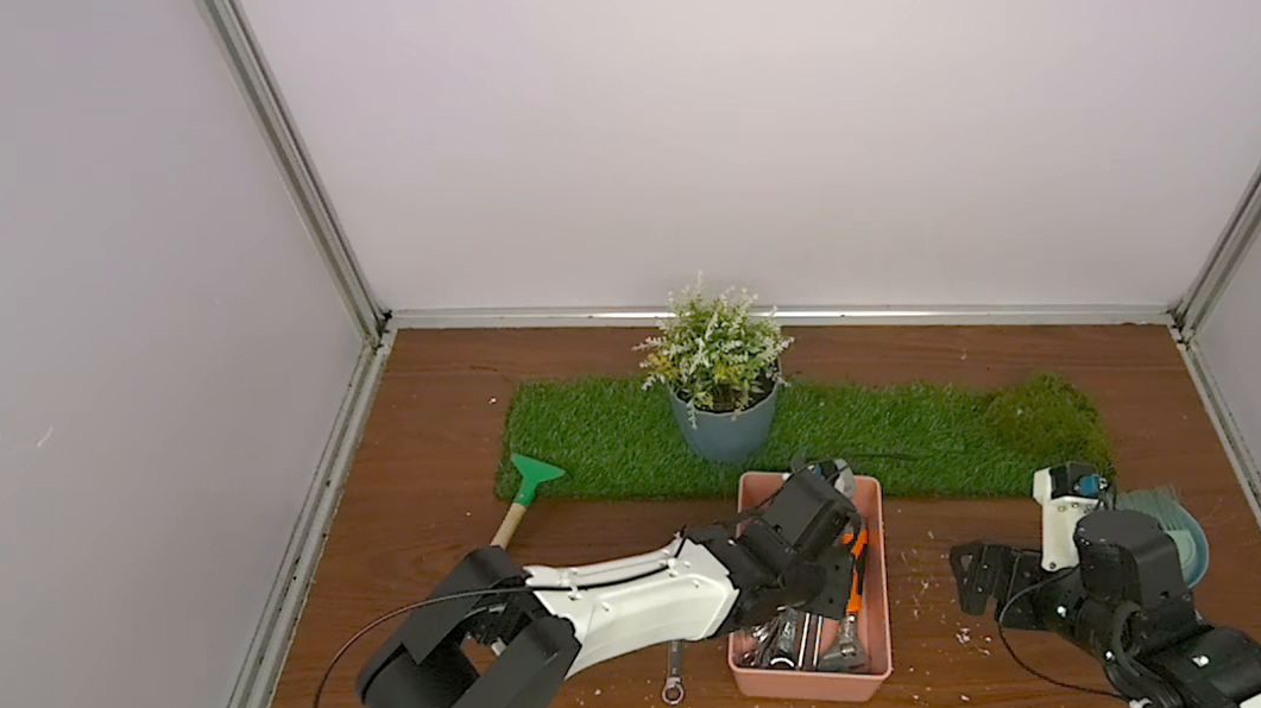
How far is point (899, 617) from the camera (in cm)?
95.0
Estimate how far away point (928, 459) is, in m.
1.054
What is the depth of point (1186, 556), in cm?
96.8
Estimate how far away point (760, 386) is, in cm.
97.6
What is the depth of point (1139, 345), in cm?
121.6
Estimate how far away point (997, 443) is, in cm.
107.4
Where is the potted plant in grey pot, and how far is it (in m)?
(718, 352), 0.947 m
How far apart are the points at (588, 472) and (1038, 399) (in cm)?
55.6
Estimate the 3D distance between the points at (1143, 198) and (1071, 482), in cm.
55.5
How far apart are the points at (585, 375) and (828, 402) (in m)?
0.325
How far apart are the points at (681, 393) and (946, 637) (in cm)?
39.5
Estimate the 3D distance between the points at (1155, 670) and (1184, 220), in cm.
74.1
